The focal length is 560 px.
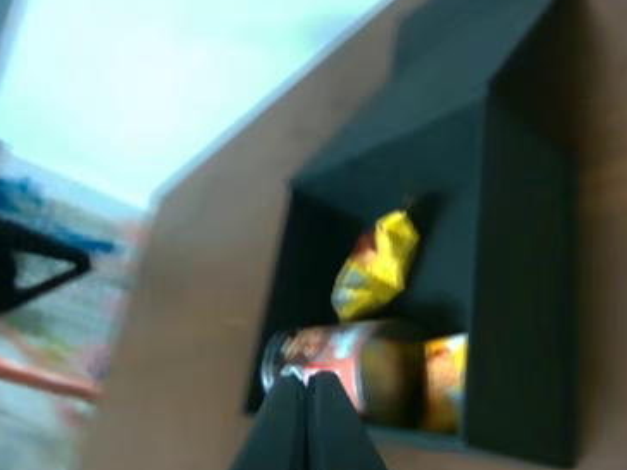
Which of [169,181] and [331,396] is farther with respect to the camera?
[169,181]

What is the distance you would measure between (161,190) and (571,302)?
35.05 inches

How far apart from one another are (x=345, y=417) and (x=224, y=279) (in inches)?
23.61

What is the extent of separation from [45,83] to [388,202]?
69.9 centimetres

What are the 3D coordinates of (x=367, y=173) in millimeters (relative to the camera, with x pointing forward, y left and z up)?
(389, -38, 43)

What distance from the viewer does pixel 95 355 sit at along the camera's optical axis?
3.888 feet

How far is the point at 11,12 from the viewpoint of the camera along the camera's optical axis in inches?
29.28

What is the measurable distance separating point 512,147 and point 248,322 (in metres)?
0.359

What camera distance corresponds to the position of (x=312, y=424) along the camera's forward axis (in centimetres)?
7.7

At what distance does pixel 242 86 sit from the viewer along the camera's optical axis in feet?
2.582

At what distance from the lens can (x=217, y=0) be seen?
0.651 metres

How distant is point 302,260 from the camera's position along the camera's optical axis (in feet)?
1.427

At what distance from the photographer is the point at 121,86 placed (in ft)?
2.765

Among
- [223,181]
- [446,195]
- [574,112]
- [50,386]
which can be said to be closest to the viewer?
[574,112]

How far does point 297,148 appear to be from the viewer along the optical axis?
63.6 centimetres

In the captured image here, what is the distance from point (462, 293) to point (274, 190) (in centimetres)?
33.1

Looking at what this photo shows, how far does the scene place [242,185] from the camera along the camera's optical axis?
0.730 metres

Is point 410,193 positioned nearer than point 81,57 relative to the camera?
Yes

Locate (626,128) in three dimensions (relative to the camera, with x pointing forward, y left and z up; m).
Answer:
(0.309, -0.173, 0.059)

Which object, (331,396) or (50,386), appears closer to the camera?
(331,396)

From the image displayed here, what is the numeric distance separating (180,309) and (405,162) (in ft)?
1.559

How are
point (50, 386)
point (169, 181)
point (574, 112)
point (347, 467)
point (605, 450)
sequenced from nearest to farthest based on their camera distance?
point (347, 467) < point (605, 450) < point (574, 112) < point (169, 181) < point (50, 386)

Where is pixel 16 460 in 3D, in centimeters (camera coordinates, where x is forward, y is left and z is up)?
(108.4, 58.0, -44.0)
